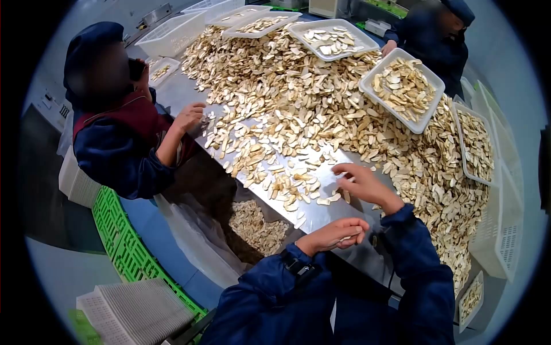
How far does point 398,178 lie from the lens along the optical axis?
455 millimetres

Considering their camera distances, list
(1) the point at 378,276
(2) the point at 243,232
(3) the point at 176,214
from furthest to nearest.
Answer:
(2) the point at 243,232
(3) the point at 176,214
(1) the point at 378,276

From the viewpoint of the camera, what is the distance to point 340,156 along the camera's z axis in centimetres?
49.4

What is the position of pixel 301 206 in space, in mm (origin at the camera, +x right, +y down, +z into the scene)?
(42, 95, 454)

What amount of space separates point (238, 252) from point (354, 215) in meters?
0.780

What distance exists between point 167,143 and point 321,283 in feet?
1.951

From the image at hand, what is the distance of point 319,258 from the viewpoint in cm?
45.3

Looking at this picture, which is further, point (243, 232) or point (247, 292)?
point (243, 232)

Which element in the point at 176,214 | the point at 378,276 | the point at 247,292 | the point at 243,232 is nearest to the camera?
the point at 247,292

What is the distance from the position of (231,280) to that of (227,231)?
20.41 inches

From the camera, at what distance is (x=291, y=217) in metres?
0.439

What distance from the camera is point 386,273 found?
14.42 inches

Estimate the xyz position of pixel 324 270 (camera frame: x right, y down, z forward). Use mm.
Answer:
(114, 286, 435)

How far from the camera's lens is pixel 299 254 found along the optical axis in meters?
0.358

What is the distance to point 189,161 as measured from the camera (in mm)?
612

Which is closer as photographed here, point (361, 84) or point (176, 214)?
point (361, 84)

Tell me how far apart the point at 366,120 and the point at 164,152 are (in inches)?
23.59

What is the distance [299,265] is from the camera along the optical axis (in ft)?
1.232

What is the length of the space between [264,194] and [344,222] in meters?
0.213

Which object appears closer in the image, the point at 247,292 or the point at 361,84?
the point at 247,292

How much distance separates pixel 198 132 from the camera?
53.5cm

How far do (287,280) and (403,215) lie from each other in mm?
297

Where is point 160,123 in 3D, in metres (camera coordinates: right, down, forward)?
(-0.470, -0.176, 0.521)
